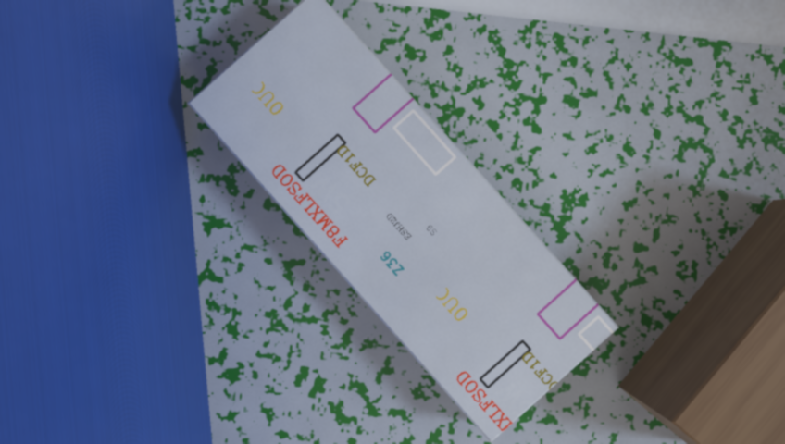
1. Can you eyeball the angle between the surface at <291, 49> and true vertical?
90°
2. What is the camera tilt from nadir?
1°
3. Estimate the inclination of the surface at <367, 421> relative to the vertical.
90°
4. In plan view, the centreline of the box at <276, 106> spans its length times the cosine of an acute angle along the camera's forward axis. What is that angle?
40°
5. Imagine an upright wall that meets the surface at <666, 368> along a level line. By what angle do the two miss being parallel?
0°
